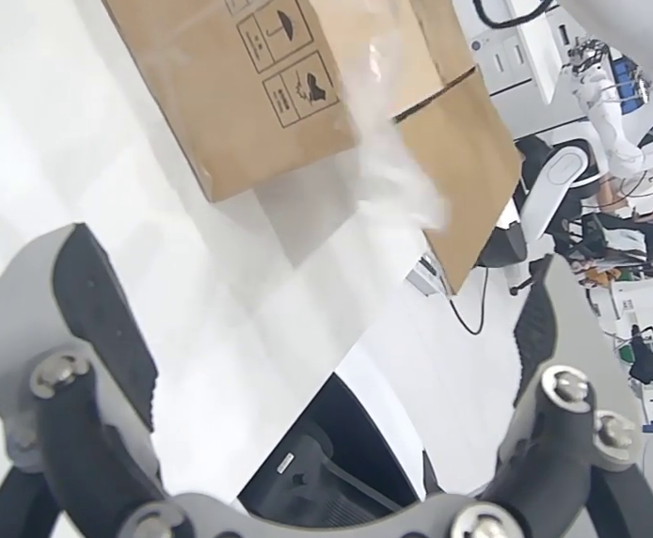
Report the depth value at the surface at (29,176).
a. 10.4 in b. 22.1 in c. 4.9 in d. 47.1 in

a

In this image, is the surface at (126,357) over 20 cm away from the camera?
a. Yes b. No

b

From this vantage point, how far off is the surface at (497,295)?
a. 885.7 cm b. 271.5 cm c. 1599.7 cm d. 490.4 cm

b

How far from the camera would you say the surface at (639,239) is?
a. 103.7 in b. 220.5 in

a

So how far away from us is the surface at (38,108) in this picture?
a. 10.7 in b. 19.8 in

a

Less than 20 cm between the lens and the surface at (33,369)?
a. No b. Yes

b

